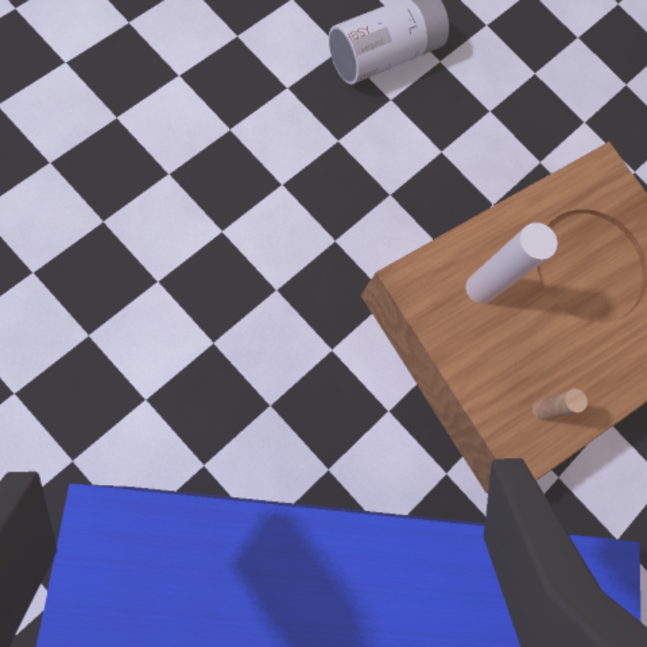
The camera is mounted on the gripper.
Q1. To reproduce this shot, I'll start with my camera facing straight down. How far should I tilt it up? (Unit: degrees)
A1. 16 degrees

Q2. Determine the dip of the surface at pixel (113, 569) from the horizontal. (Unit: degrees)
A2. 0 degrees

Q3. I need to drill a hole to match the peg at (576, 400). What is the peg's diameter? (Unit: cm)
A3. 0.8 centimetres

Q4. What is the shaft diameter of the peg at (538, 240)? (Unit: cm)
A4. 1.2 centimetres

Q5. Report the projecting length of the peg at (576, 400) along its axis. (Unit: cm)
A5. 2.6 centimetres

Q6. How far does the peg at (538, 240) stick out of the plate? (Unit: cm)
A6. 5.1 centimetres

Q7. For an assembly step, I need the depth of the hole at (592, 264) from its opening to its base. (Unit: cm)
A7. 0.4 centimetres

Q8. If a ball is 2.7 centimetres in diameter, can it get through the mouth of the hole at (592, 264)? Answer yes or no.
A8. yes

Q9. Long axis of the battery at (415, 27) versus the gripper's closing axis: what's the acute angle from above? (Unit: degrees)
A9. 28 degrees

